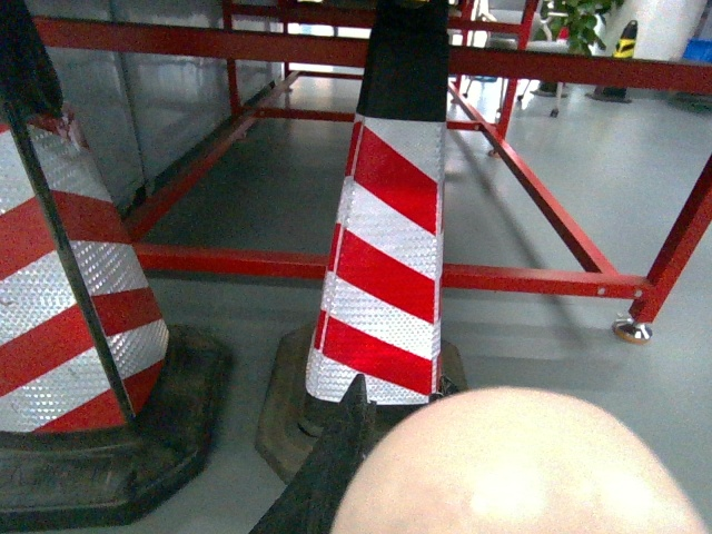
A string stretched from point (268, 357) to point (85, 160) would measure forty-eight centimetres.
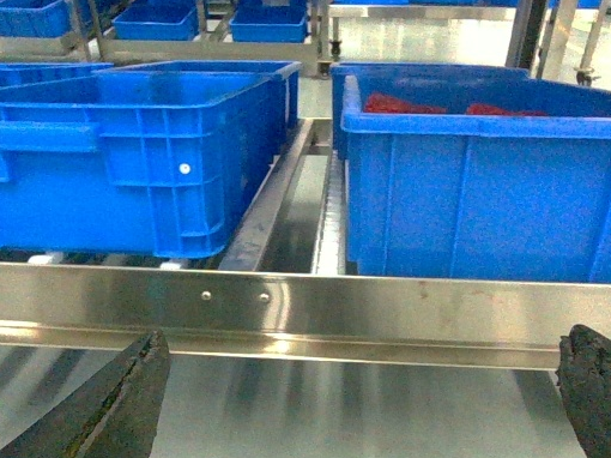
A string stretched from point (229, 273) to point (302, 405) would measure forty-one centimetres.
